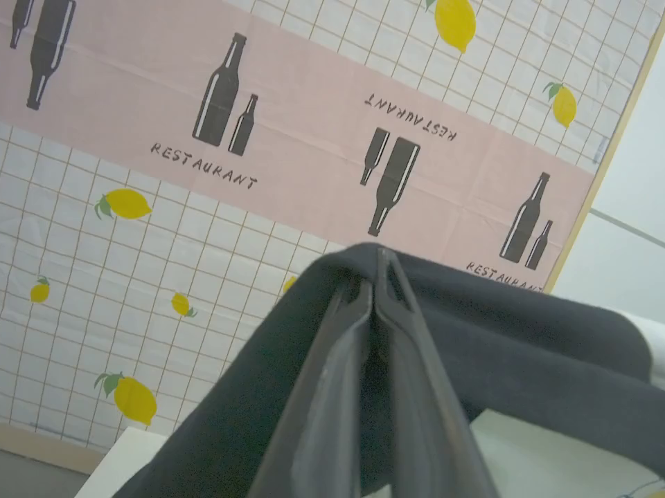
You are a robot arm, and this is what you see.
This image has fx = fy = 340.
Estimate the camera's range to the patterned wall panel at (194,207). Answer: 0.627 meters
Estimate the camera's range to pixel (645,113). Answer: 0.657 meters
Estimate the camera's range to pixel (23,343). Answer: 0.677 meters
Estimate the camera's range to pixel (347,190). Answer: 0.617 meters
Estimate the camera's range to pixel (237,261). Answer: 0.640 meters
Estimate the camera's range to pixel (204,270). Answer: 0.644 meters
